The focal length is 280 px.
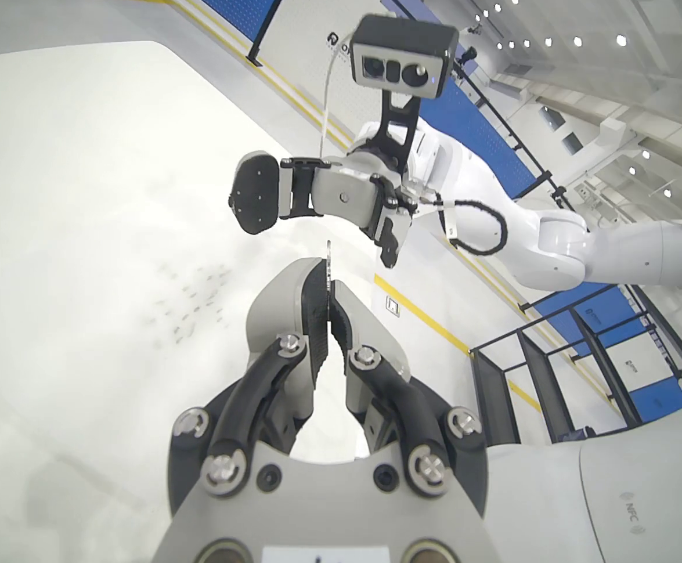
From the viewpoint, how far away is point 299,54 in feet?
7.935

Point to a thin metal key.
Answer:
[328, 252]

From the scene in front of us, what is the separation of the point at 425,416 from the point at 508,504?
386mm

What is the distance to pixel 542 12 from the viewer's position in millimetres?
4562

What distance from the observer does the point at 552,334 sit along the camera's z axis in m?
3.980

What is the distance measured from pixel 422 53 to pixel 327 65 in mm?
2895

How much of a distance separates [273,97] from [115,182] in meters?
2.697

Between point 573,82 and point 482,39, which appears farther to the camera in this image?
point 482,39

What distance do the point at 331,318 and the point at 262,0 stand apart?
324.1 centimetres

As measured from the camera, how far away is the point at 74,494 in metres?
0.154

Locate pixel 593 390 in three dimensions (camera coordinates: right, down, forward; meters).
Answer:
(3.986, 1.723, 4.178)

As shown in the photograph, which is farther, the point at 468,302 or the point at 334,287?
the point at 468,302

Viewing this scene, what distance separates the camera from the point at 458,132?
2.620 meters

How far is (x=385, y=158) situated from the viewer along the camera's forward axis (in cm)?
26.6

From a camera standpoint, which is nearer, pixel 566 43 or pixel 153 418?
pixel 153 418

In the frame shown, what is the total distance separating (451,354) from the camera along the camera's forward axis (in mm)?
2059

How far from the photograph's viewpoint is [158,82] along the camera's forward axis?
1.370 feet

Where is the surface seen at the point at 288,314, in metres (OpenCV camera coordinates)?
(-0.018, 0.011, 0.096)
